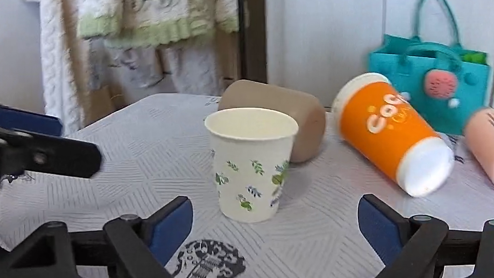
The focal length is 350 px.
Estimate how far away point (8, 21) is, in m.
1.078
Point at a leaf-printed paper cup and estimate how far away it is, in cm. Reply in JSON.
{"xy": [250, 140], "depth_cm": 24.2}
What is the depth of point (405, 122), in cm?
31.2
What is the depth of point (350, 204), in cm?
29.5
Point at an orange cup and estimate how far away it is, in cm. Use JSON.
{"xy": [371, 113], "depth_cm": 34.2}
